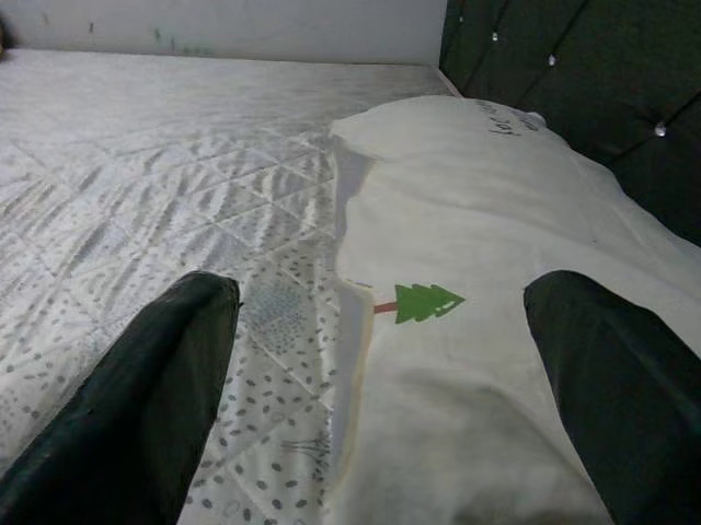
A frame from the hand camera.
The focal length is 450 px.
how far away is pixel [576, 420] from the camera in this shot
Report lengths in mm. Approximately 85 millimetres.
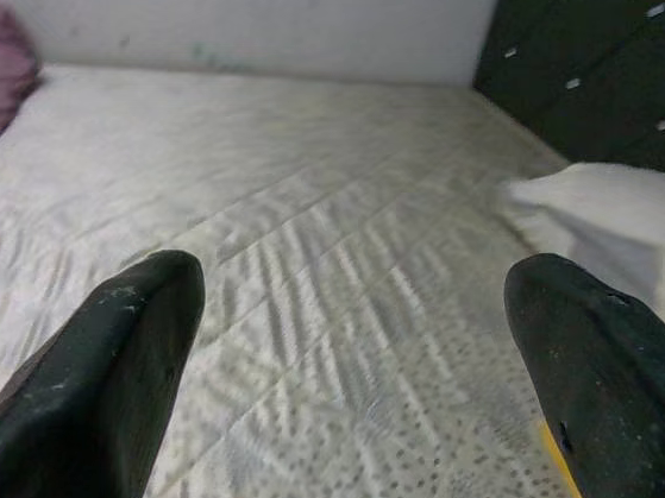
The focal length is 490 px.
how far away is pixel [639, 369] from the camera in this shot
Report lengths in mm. Approximately 63 millimetres.
